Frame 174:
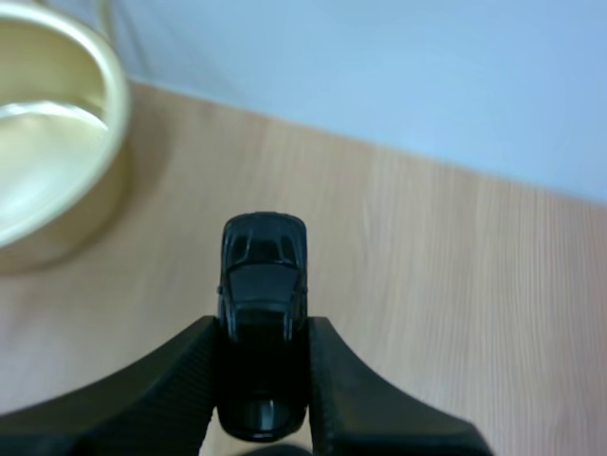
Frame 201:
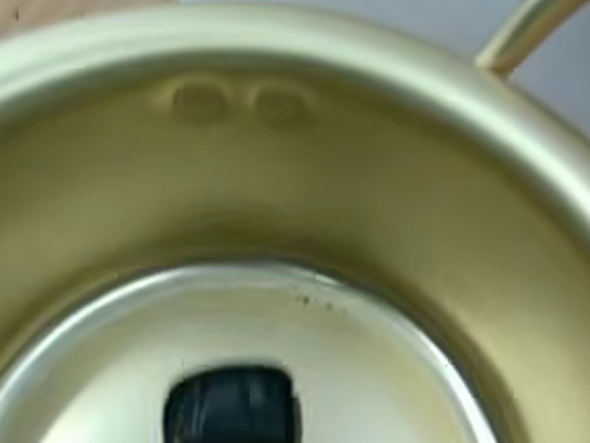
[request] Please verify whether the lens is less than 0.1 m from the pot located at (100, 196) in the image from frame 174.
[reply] No.
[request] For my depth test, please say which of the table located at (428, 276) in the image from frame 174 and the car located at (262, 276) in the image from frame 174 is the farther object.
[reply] The table.
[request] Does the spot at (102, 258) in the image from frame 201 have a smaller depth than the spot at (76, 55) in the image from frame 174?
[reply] Yes.
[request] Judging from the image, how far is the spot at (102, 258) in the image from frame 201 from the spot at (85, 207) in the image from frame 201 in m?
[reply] 0.017 m.
